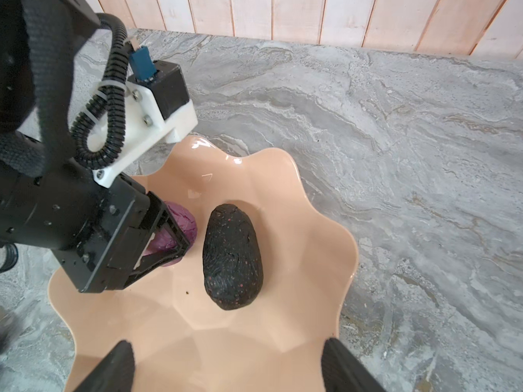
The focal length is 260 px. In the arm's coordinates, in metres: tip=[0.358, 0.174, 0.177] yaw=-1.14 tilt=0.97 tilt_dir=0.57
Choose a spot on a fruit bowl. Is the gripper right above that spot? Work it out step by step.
Fruit bowl: at (229, 381)
Spot straight below the gripper: (255, 353)
Error right in the image: about -0.022 m
Error up in the image: about -0.019 m
Image right, in the arm's axes = (cos(yaw), sin(yaw)) = (cos(-1.14), sin(-1.14)) = (0.418, -0.909)
Image up, in the arm's axes = (-sin(yaw), cos(yaw)) = (0.909, 0.418)
Move = error right * image right + error up * image up = -0.022 * (0.418, -0.909) + (-0.019) * (0.909, 0.418) = (-0.026, 0.012) m
Target = tip + move = (0.358, 0.174) + (-0.026, 0.012) = (0.332, 0.186) m
Length of the move = sqrt((-0.026)^2 + 0.012^2) = 0.029 m
Lined up (within 0.02 m)? 0.029 >= 0.02, so no
